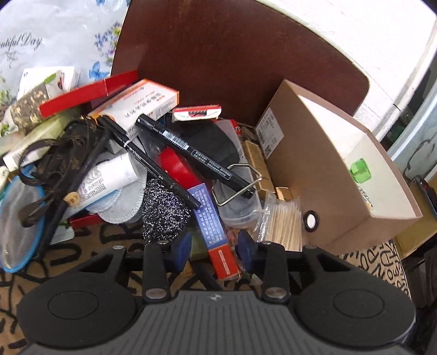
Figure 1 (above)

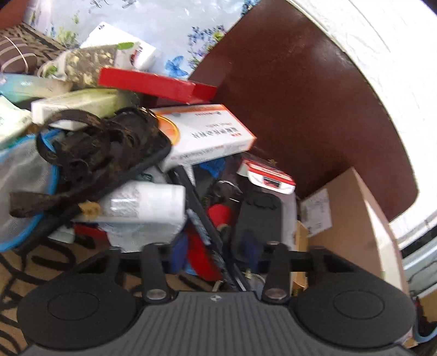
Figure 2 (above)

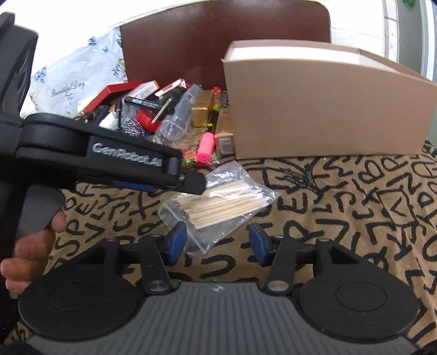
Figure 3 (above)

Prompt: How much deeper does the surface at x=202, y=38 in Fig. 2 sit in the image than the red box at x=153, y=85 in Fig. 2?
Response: 2.8 inches

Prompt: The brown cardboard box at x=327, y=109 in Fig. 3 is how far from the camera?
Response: 7.3 inches

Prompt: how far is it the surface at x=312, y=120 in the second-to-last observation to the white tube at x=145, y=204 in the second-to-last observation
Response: 10.1 inches

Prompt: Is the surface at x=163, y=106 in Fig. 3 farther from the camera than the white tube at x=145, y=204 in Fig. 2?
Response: yes

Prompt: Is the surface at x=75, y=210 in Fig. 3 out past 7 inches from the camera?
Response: yes

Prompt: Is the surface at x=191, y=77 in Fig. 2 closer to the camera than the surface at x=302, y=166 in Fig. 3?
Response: no

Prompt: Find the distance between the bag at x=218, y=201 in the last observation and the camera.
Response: 7.0 inches

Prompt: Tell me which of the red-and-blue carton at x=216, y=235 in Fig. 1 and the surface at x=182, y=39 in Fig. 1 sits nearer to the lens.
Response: the red-and-blue carton at x=216, y=235 in Fig. 1

